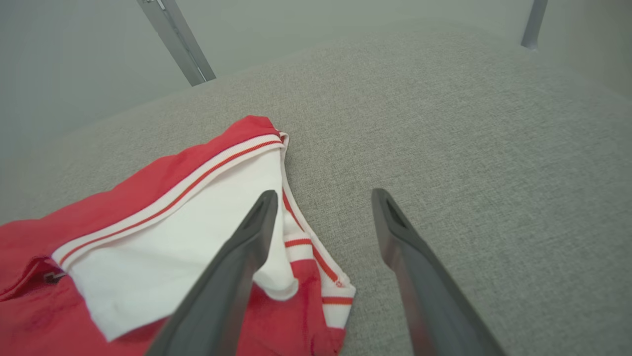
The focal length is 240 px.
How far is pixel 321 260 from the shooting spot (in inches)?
5.41

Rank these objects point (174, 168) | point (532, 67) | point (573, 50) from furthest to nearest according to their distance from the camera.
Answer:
point (573, 50) → point (532, 67) → point (174, 168)

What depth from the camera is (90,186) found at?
0.238m

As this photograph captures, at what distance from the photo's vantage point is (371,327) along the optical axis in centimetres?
11.6

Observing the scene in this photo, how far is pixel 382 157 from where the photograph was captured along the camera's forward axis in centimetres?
18.2

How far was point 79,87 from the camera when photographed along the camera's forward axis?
0.619 metres

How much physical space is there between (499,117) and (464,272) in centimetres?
13.2

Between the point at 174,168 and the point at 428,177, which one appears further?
the point at 174,168

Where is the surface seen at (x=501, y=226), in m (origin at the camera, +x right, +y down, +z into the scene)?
(0.105, 0.028, 0.134)

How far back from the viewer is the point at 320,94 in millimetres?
256

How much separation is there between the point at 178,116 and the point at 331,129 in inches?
7.88

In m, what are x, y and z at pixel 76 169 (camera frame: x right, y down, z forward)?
(-0.275, -0.009, 0.270)

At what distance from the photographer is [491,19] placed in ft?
2.234

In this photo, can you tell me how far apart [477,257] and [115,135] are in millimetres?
400

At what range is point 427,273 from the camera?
68 mm

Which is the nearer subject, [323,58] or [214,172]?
[214,172]

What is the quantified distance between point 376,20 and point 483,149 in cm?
62.3

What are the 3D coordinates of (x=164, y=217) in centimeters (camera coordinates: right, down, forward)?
(-10.3, 2.7, 16.4)

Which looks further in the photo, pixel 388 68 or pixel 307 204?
pixel 388 68

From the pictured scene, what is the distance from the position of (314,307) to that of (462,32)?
0.367 meters

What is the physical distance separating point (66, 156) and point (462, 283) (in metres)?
0.449

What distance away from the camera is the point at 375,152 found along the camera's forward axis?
0.186 m

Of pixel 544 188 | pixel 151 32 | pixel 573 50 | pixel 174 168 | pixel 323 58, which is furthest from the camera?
pixel 573 50
